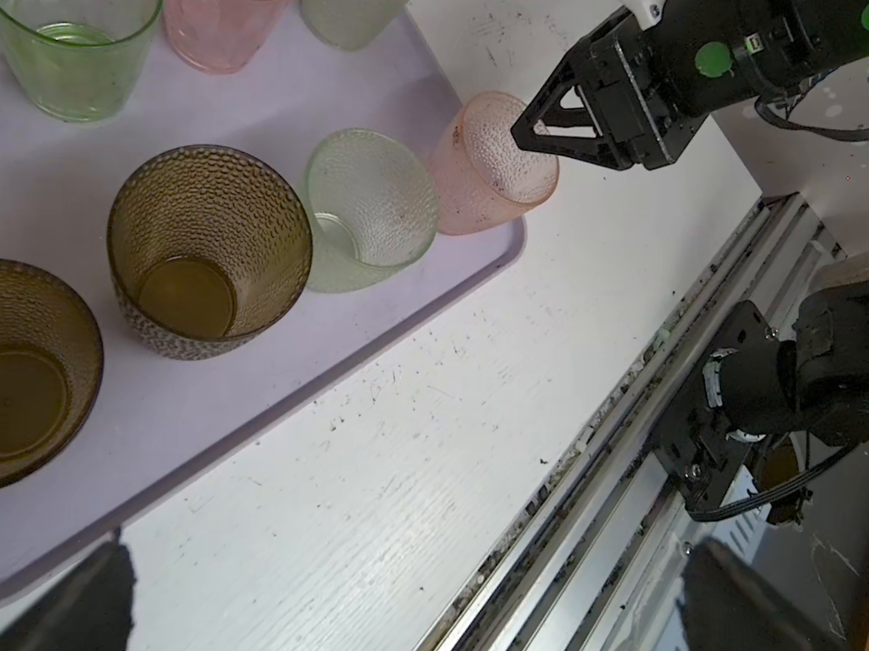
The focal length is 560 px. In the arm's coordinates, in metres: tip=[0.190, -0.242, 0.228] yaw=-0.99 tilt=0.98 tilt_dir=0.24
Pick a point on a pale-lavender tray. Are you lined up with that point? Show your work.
Pale-lavender tray: at (147, 415)
Going straight down, the gripper lands at: (195, 542)
Error right in the picture ≈ -0.030 m
Error up in the picture ≈ 0.052 m
Picture right, in the arm's axes = (cos(yaw), sin(yaw)) = (cos(-0.99), sin(-0.99)) = (0.549, -0.836)
Picture up, in the arm's axes = (-sin(yaw), cos(yaw)) = (0.836, 0.549)
Move = error right * picture right + error up * picture up = -0.030 * (0.549, -0.836) + 0.052 * (0.836, 0.549) = (0.027, 0.054) m
Goal = tip + move = (0.190, -0.242) + (0.027, 0.054) = (0.217, -0.188) m
Distance to move = sqrt(0.027^2 + 0.054^2) = 0.060 m
Lined up (within 0.02 m)? 0.060 >= 0.02, so no
